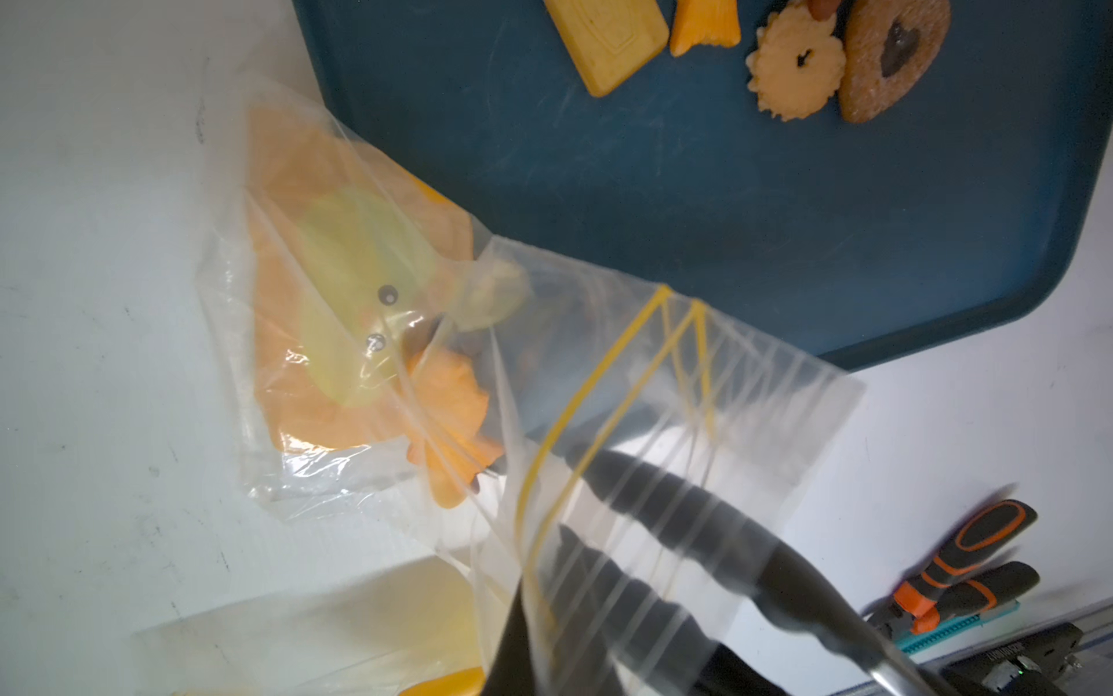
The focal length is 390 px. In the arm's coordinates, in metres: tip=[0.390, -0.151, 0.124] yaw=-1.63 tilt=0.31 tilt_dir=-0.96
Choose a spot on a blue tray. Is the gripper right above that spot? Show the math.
Blue tray: pixel (723, 180)
Where the gripper would land: (504, 395)
Offset right in the picture ≈ 0.103 m
Offset up in the picture ≈ 0.094 m
Picture right, in the arm's axes = (cos(yaw), sin(yaw)) = (cos(-1.63), sin(-1.63)) = (-0.059, -0.998)
Picture up, in the arm's axes = (-sin(yaw), cos(yaw)) = (0.998, -0.059)
Move = offset right × picture right + offset up × picture up = 0.103 × (-0.059, -0.998) + 0.094 × (0.998, -0.059) = (0.088, -0.108) m
Target = tip + move = (0.390, -0.151) + (0.088, -0.108) = (0.478, -0.259) m
Distance to move = √(0.088² + (-0.108)²) = 0.139 m
Lined up (within 0.02 m)? 0.139 ≥ 0.02, so no
